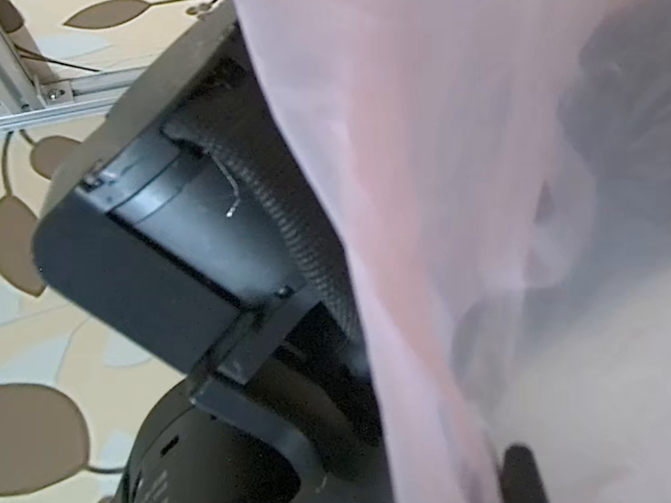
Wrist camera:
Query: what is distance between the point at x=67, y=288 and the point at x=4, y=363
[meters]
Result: 0.672 meters
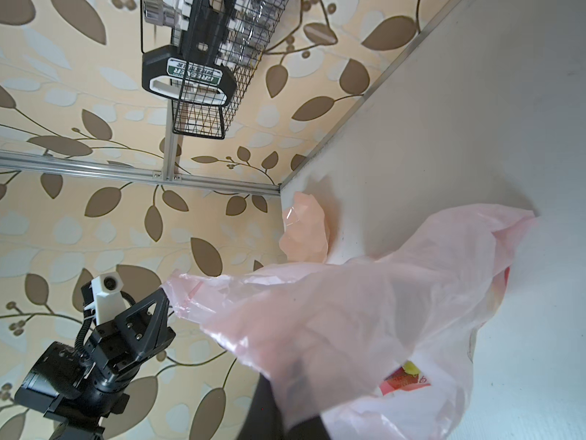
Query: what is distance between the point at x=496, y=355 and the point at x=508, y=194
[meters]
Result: 0.204 meters
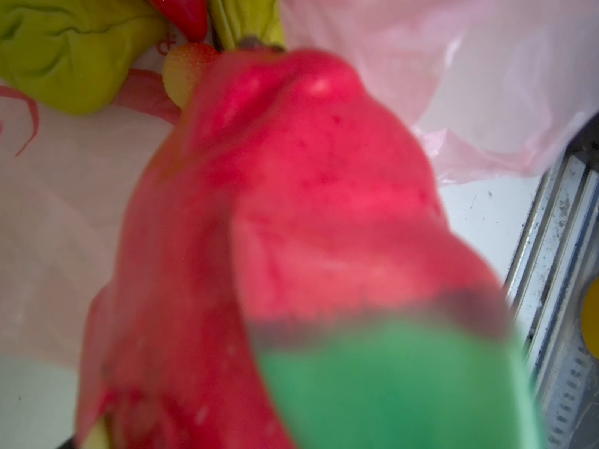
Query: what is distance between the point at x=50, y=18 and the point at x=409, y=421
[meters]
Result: 0.197 meters
